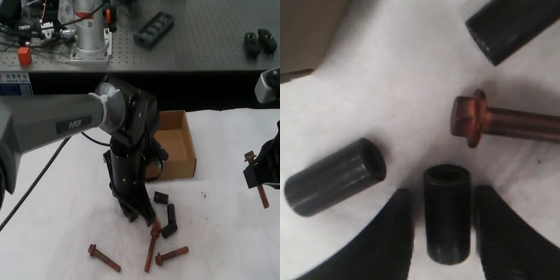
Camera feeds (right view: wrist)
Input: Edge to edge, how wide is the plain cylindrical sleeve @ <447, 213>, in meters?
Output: About 0.017 m across.
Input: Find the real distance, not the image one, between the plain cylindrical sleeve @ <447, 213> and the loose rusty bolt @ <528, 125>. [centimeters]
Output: That's roughly 4.3 cm.
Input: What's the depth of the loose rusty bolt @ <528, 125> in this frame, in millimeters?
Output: Depth: 101 mm.
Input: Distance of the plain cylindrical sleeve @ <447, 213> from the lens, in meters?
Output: Maybe 0.105 m.
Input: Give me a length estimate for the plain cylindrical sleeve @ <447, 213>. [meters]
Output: around 0.037 m
